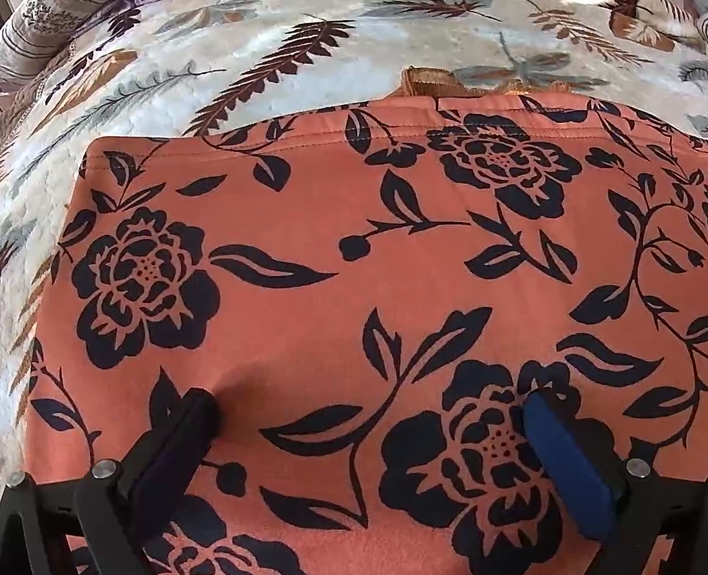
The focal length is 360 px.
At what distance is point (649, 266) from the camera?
11.9 cm

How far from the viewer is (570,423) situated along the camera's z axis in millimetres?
80

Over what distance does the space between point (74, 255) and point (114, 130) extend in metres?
0.167

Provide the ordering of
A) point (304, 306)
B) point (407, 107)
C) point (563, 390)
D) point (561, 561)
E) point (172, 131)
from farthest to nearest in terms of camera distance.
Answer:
1. point (172, 131)
2. point (407, 107)
3. point (304, 306)
4. point (563, 390)
5. point (561, 561)

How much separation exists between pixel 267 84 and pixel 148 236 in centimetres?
16.6

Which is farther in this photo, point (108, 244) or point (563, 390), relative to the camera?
point (108, 244)

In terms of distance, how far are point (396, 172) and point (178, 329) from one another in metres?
0.110

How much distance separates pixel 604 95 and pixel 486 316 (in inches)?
10.52

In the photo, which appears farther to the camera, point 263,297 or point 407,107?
point 407,107

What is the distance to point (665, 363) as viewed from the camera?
0.309 feet

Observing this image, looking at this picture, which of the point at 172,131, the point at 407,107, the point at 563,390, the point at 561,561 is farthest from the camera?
the point at 172,131

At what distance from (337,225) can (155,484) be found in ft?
0.357

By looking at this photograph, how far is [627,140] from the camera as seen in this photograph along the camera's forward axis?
6.36 inches

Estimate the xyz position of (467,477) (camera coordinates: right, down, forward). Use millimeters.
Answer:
(31, 53, 88)

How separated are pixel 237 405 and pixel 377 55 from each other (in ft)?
0.891

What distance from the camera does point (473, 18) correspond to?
28.5 cm

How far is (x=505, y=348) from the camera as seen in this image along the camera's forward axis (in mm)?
108

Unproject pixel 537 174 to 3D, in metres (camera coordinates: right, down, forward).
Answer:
(0.085, -0.053, 0.148)

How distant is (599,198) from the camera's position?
139 mm

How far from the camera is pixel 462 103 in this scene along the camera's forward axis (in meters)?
0.180

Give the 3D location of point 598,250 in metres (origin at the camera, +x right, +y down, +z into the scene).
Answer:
(0.101, -0.016, 0.125)

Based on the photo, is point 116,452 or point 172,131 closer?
point 116,452

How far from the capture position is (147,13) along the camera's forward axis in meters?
0.364
